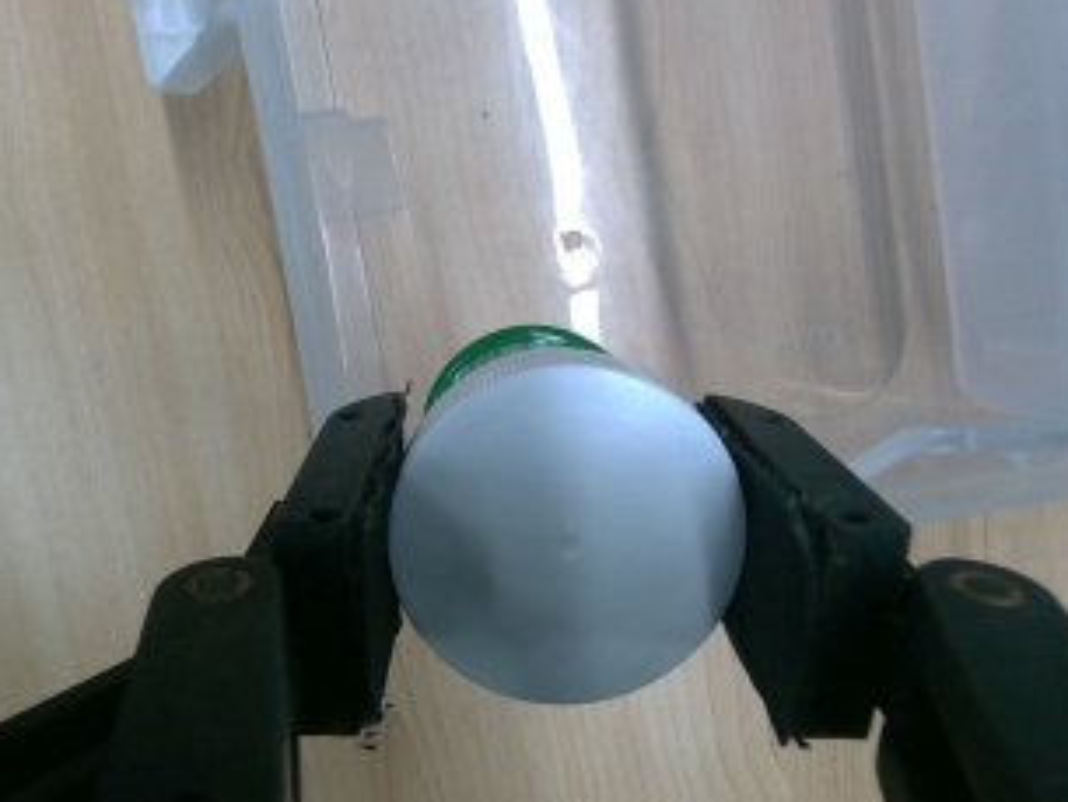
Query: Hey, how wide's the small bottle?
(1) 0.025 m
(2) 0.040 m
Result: (2) 0.040 m
